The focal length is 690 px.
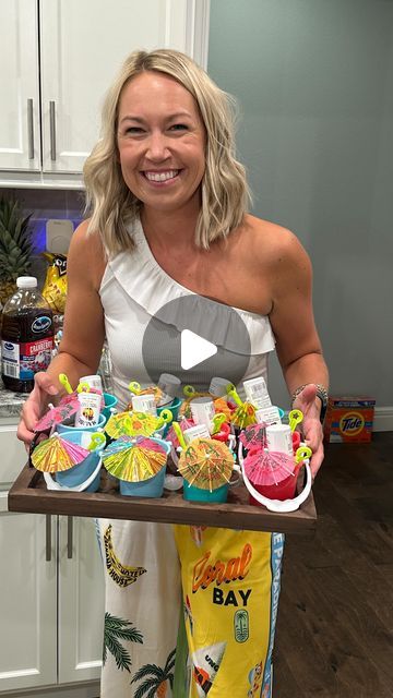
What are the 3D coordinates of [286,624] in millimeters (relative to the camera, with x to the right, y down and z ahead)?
(309, 947, 2377)

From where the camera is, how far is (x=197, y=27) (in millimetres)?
1911

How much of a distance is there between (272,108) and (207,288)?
7.99ft

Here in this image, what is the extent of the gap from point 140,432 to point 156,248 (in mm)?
459

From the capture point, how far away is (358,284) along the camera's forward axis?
394 cm

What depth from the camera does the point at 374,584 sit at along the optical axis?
261 cm

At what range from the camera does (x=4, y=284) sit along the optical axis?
2178 mm

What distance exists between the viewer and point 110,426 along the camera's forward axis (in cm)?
115

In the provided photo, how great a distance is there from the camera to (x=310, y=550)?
2844 mm

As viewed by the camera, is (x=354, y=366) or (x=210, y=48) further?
(x=354, y=366)

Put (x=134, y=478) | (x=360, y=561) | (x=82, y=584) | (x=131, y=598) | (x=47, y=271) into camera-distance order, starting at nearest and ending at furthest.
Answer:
(x=134, y=478) < (x=131, y=598) < (x=82, y=584) < (x=47, y=271) < (x=360, y=561)

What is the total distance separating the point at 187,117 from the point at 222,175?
0.13 meters

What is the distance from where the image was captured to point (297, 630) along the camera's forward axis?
2344 millimetres

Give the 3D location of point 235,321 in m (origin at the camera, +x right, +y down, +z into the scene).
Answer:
(0.08, -0.06, 1.38)

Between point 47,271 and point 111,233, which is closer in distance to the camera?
point 111,233

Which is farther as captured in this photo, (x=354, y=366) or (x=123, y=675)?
(x=354, y=366)

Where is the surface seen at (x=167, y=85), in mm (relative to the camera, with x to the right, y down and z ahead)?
(-54, -492, 1292)

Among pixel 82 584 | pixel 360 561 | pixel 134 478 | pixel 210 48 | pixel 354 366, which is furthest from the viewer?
pixel 354 366

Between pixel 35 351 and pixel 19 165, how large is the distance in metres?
0.54

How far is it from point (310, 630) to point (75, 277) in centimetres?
155

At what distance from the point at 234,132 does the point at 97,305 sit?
458 millimetres

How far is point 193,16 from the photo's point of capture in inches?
74.7

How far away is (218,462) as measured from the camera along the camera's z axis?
106 centimetres
